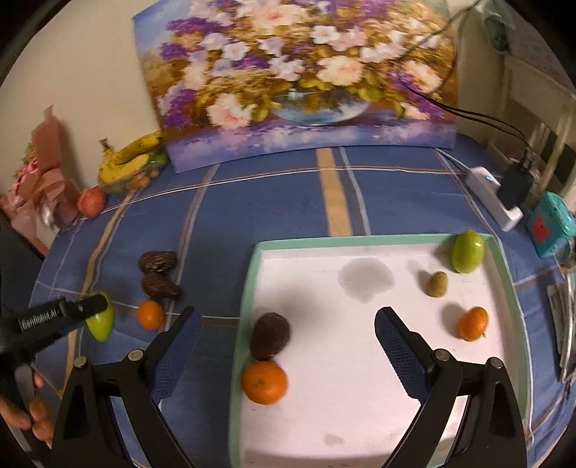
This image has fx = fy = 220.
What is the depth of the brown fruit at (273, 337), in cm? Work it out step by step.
Physical span ~ 3.1 cm
Opposite edges: (252, 333), (288, 341)
Span in pixels = sqrt((288 - 252)**2 + (341 - 333)**2) = 37 px
Depth = focal length * physical span / span in pixels = 220 * 3.1 / 37 = 18.4 cm
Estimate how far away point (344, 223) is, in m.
0.258
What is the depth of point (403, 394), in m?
0.144
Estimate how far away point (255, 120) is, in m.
0.338
